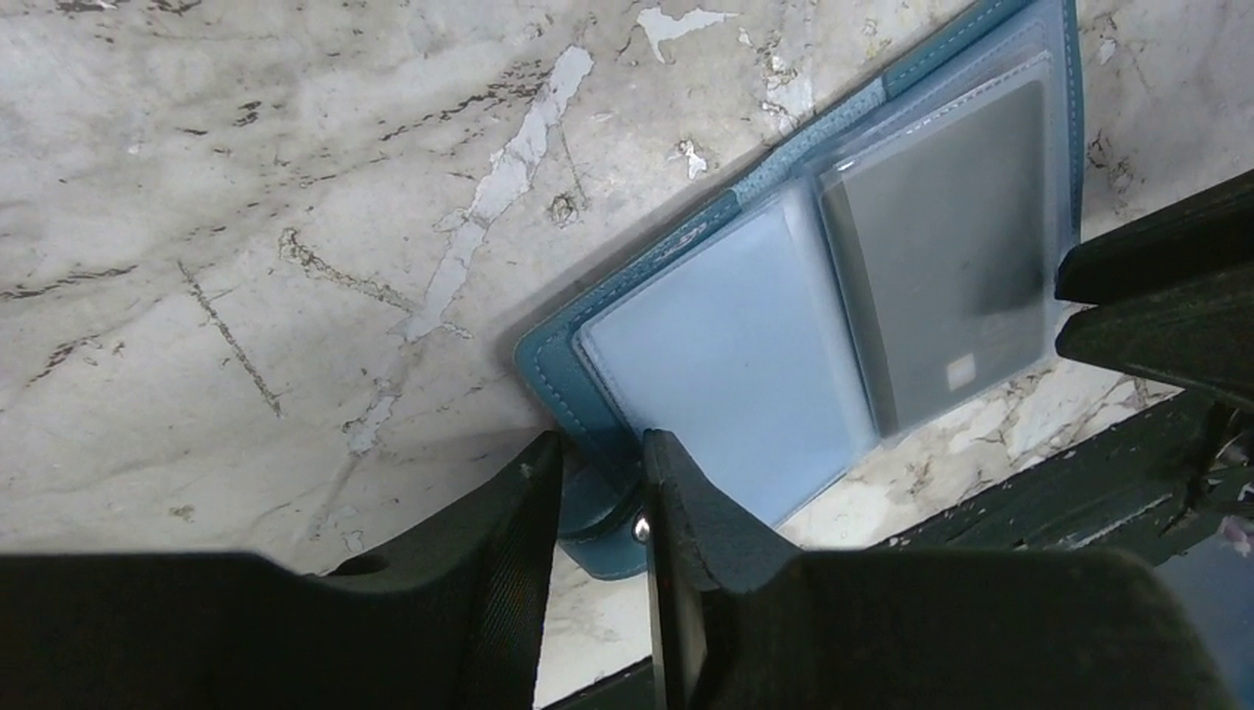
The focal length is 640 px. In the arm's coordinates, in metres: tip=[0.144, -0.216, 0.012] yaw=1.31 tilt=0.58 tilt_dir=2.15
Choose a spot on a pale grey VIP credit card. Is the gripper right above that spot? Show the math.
Pale grey VIP credit card: pixel (933, 200)
Where the gripper would land: (601, 442)
Offset right in the image: about 0.085 m
Offset up in the image: about 0.050 m
Image right, in the arm's axes = (cos(yaw), sin(yaw)) = (cos(1.31), sin(1.31)) = (0.258, 0.966)
Image up, in the arm's axes = (-sin(yaw), cos(yaw)) = (-0.966, 0.258)
Move = offset right * image right + offset up * image up = 0.085 * (0.258, 0.966) + 0.050 * (-0.966, 0.258) = (-0.026, 0.095) m
Target = tip + move = (0.144, -0.216) + (-0.026, 0.095) = (0.118, -0.121) m
Distance to move = sqrt((-0.026)^2 + 0.095^2) = 0.098 m
Lined up (within 0.02 m)? 0.098 >= 0.02, so no
